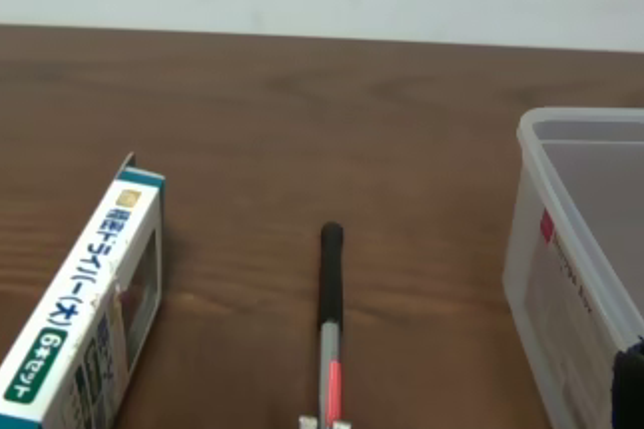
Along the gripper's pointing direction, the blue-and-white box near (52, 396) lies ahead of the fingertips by 7.2 centimetres.
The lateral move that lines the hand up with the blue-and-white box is 7.2 centimetres to the left.
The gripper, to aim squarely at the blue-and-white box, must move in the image down.
